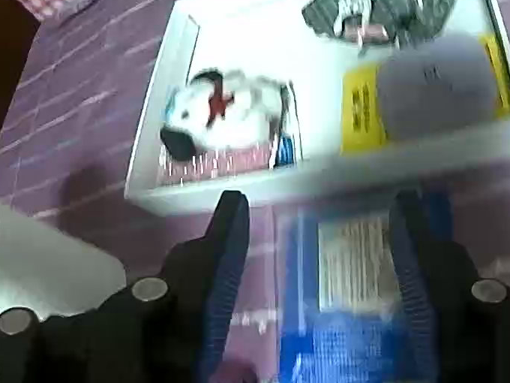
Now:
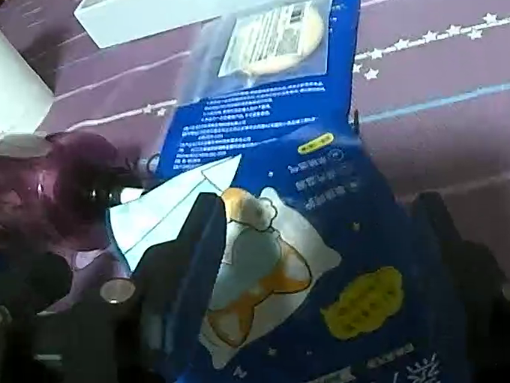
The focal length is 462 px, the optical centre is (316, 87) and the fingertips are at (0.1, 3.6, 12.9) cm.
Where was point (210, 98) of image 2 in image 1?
[317, 332]
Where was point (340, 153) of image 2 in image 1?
out of view
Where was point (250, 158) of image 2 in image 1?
out of view
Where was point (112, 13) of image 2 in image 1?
[167, 197]
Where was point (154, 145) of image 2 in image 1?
[267, 366]
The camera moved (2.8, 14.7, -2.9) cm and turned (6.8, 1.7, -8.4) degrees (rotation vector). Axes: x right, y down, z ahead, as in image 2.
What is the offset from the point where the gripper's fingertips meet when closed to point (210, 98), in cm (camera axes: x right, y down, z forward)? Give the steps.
Match in image 1: (317, 332)
Lens distortion: too large to triangulate
Estimated depth ~ 23.6 cm
Right of the camera = (x - centre x) * depth / focal length = (210 - 316) * 23.6 / 462 = -5.4 cm
Down from the camera = (y - centre y) * depth / focal length = (98 - 87) * 23.6 / 462 = 0.6 cm
Offset = (right, down, depth) - fingertips = (-5.4, 0.6, 23.6) - (0.1, 3.6, 12.9) = (-5.5, -3.0, 10.7) cm
Would the fingertips close on that exact spot? no
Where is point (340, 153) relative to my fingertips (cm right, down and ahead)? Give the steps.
Match in image 1: out of view, so can't triangulate
Estimated depth ~ 15.8 cm
Right of the camera = (x - centre x) * depth / focal length = (340 - 316) * 15.8 / 462 = 0.8 cm
Down from the camera = (y - centre y) * depth / focal length = (153 - 87) * 15.8 / 462 = 2.3 cm
Offset = (right, down, depth) - fingertips = (0.8, 2.3, 15.8) - (0.1, 3.6, 12.9) = (0.7, -1.3, 2.9) cm
Would the fingertips close on that exact spot? no
